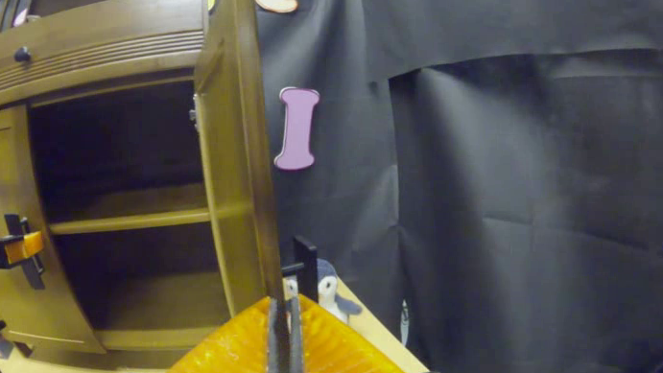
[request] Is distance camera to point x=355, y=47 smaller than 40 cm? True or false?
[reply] False.
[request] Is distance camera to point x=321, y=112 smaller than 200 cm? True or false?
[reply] True.
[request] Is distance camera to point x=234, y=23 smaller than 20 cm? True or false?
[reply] True.
